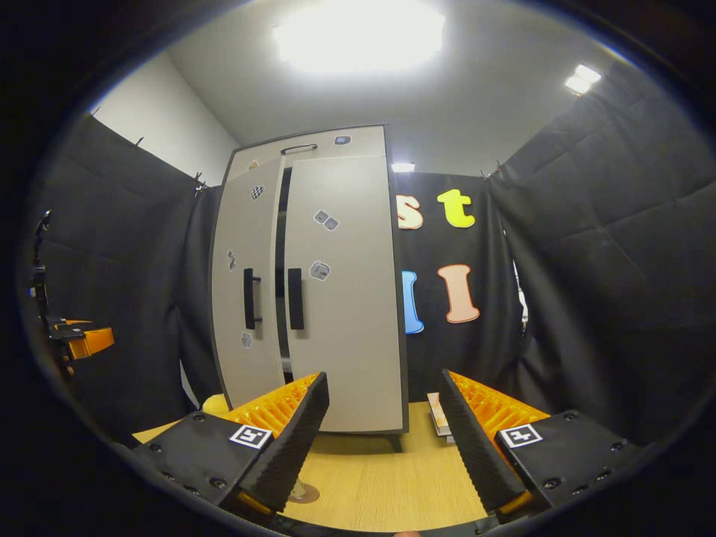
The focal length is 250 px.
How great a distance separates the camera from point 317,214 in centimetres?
52.3

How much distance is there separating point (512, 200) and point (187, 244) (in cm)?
184.5

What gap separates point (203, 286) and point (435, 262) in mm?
1212

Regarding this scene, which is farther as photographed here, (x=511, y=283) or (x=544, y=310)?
(x=511, y=283)

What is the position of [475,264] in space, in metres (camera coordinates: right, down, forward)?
(0.586, -0.026, 1.078)

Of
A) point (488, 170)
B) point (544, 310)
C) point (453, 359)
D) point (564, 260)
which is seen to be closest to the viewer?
point (564, 260)

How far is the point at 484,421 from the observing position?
2.96 inches

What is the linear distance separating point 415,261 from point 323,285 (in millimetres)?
672

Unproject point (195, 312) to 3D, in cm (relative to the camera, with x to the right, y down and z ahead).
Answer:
(-88.4, 25.4, 104.0)

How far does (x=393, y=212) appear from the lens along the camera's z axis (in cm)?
54.2

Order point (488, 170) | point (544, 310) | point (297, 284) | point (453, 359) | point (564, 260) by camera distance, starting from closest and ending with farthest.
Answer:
1. point (297, 284)
2. point (564, 260)
3. point (544, 310)
4. point (453, 359)
5. point (488, 170)

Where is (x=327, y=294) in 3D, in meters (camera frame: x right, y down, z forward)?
(-0.067, 0.062, 0.502)

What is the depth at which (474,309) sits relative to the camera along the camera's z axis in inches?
39.66

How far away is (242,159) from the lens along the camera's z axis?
26.59 inches

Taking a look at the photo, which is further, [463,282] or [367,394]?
[463,282]

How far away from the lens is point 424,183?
1231mm

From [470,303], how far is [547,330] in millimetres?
402

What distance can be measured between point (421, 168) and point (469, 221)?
2.599ft

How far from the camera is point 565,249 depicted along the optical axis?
2.077 feet

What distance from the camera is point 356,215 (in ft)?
1.742

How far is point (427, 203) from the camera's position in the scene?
118.6 cm

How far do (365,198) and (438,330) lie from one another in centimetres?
75.4

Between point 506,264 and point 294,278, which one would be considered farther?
point 506,264
